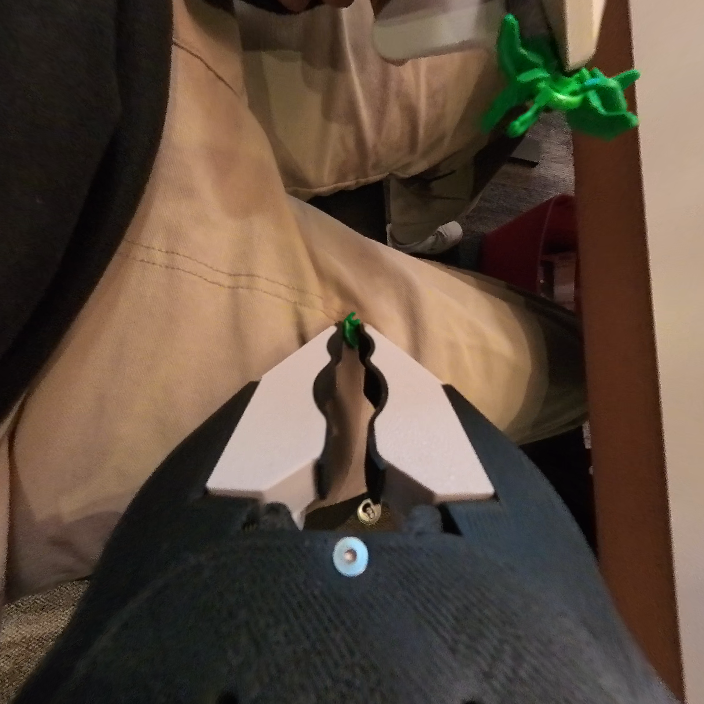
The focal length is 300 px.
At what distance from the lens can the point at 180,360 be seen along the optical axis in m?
0.122

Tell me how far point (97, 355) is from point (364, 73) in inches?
9.15

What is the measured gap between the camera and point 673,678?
125 mm

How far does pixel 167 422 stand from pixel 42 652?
22.80 inches

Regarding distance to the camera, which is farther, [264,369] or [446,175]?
[446,175]

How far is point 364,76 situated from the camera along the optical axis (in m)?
0.199

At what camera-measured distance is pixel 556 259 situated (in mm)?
740

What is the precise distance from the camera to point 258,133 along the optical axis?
0.146 meters

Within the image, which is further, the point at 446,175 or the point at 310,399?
the point at 446,175

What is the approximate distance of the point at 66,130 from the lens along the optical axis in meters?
0.075

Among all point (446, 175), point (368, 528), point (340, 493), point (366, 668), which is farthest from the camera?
point (446, 175)

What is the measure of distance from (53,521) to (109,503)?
0.060 feet

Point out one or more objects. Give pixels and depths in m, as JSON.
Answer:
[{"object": "small green sprig", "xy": [349, 328], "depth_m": 0.145}, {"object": "trousers", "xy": [190, 304], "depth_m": 0.124}]

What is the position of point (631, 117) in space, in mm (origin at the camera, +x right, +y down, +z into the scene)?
(74, -62, 78)

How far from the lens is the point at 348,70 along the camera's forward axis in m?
0.189

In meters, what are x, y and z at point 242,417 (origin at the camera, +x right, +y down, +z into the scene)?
(-0.030, 0.018, 0.082)

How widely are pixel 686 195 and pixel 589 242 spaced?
4.4 cm

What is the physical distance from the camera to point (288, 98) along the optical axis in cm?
18.1
